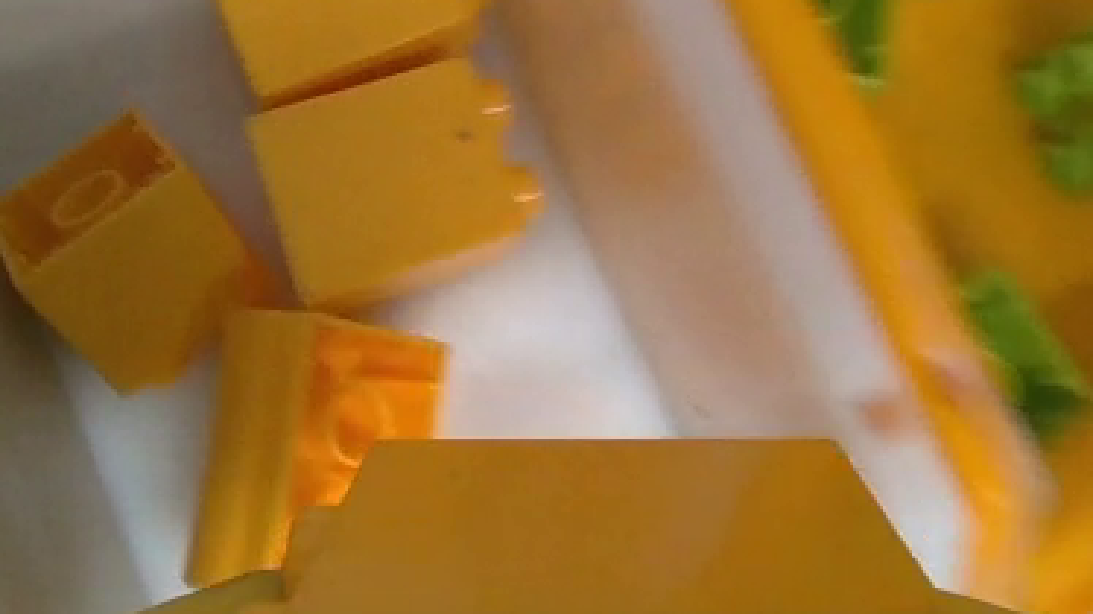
Q1. Assuming the camera doesn't move, which way should the studded orange-yellow block at 118,244 be pushed sideways so it sits in the horizontal centre of the image?
A1. right

Q2. Compared with the studded orange-yellow block at 118,244, which side is the yellow brick at 390,182 on in the image, left or right?
A2. right

Q3. Is the yellow brick at 390,182 wider than a width of 3 in?
A3. no

